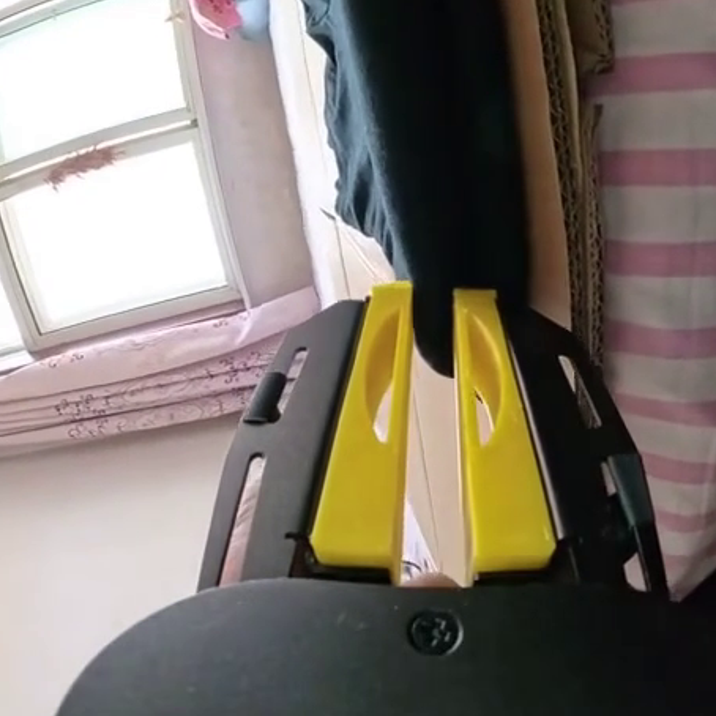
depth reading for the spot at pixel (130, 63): 4.02 meters
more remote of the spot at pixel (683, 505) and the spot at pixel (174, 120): the spot at pixel (174, 120)
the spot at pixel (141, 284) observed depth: 4.99 meters
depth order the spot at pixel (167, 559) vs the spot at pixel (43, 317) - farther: the spot at pixel (43, 317)
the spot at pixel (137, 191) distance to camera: 4.60 meters
